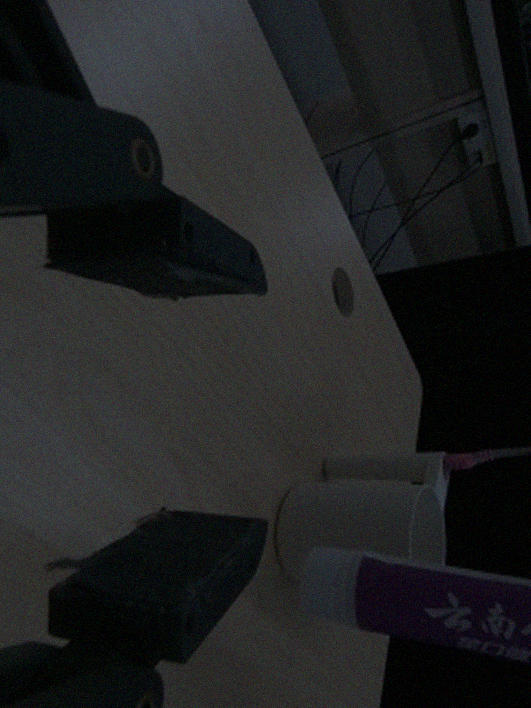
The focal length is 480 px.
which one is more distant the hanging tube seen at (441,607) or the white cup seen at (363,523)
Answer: The white cup
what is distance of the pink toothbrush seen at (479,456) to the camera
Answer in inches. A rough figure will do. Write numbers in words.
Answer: Thirteen inches
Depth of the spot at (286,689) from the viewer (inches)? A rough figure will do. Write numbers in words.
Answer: Thirteen inches
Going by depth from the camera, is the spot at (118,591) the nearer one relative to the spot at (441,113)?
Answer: Yes
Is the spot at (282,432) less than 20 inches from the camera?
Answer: Yes
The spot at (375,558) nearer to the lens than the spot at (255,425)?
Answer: Yes
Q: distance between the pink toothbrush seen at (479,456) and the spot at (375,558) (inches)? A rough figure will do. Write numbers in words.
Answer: Seven inches
